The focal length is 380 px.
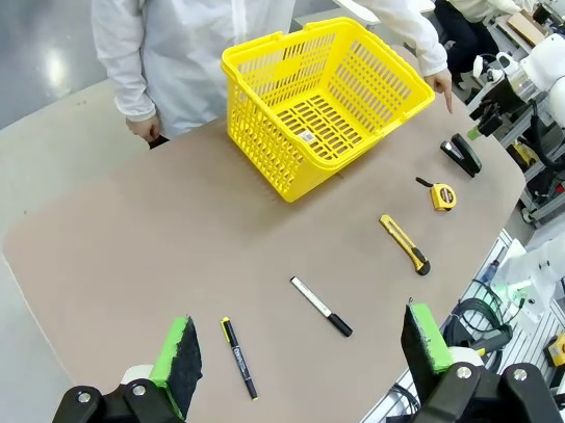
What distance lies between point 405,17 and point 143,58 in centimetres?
55.1

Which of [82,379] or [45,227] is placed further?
[45,227]

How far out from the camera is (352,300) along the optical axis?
63.5cm

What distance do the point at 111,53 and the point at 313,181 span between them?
0.443 metres

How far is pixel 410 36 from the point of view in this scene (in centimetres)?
73.0

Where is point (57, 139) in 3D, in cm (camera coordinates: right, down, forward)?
(-107.7, -34.1, 156.4)

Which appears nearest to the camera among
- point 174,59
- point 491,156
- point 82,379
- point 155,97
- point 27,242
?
point 82,379

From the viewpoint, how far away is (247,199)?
666 millimetres

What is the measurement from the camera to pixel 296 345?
1.878 ft

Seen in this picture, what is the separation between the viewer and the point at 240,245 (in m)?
0.623

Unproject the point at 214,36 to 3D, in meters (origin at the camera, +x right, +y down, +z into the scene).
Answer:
(-0.123, -0.320, 0.632)

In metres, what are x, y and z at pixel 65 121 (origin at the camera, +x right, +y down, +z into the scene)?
(-1.079, -0.446, 1.620)

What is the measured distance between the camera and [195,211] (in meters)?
0.626

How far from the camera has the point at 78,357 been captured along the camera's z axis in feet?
1.529

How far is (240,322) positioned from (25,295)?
344 millimetres

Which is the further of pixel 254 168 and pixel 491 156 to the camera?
pixel 491 156

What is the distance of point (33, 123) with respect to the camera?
5.106 feet

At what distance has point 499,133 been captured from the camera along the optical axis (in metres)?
2.620

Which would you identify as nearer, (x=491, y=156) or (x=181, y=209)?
(x=181, y=209)

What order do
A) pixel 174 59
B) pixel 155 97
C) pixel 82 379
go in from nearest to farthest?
pixel 82 379
pixel 174 59
pixel 155 97

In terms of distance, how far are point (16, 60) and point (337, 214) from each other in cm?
210.3

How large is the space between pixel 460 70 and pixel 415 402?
2.634m

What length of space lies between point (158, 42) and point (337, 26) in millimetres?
351
